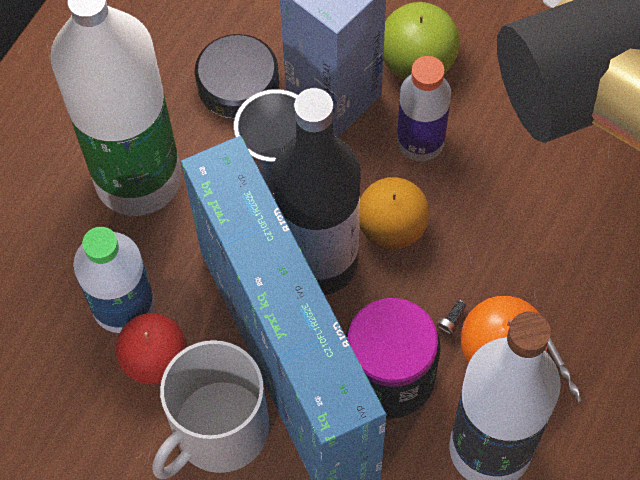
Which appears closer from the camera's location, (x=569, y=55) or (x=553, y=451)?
(x=569, y=55)

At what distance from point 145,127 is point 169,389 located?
0.234 metres

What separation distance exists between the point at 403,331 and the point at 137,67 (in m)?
0.324

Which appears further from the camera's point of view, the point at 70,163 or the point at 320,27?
the point at 70,163

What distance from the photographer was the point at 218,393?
132.3 centimetres

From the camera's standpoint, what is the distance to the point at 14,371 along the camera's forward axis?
1.339m

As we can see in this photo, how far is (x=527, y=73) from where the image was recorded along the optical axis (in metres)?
1.059

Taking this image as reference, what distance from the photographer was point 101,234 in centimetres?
123.9

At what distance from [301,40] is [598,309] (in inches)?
15.03

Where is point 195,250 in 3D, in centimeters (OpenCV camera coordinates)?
(-12.2, 1.0, 138.8)

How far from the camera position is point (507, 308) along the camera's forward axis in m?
1.282

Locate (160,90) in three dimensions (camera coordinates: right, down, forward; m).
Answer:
(-0.142, -0.133, 1.261)

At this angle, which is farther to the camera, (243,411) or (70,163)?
(70,163)

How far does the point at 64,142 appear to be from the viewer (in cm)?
144.0

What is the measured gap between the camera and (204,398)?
1.321 metres

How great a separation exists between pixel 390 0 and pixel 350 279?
1.072 ft

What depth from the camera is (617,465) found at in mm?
1293
